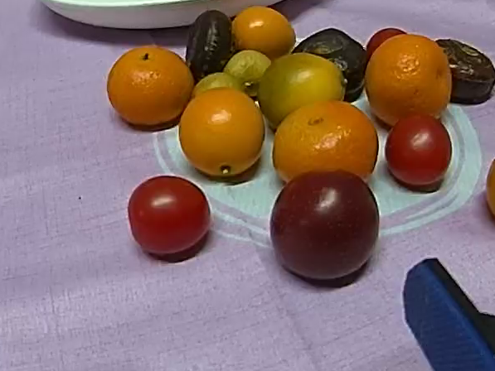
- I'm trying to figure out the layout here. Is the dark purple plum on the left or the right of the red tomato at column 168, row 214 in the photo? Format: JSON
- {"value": "right"}
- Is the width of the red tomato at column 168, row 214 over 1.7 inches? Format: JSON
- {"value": false}
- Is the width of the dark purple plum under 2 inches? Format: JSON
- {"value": true}
